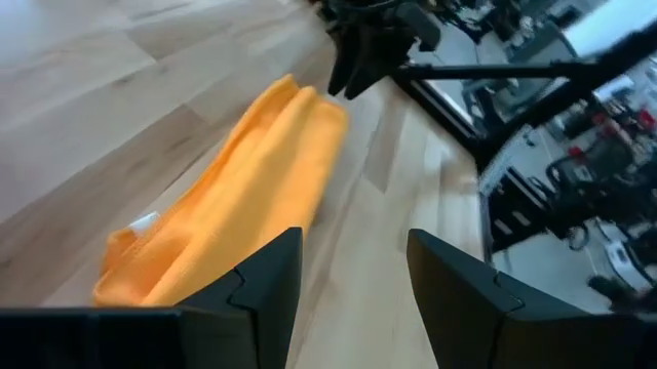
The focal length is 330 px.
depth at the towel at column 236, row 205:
24.5 cm.
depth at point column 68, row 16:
26.8 cm.
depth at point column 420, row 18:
36.2 cm.
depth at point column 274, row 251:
8.5 cm.
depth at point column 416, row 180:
48.2 cm.
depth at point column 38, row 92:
22.1 cm.
